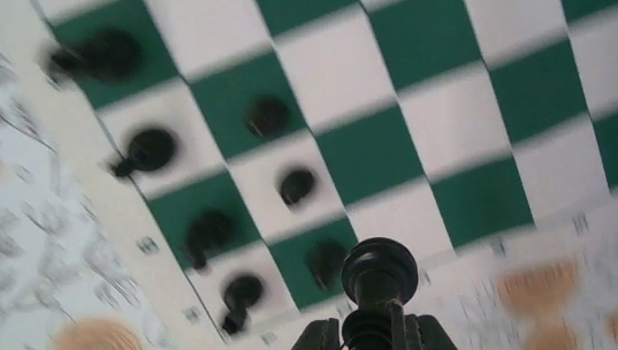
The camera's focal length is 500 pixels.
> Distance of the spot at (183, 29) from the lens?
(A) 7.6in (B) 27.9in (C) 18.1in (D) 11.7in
A
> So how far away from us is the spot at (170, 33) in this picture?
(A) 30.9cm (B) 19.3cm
B
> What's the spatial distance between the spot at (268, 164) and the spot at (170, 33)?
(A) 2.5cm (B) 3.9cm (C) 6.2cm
C
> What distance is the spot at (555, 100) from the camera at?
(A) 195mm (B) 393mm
A
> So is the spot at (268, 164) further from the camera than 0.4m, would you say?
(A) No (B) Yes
A
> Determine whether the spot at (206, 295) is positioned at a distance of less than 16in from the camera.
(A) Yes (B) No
A
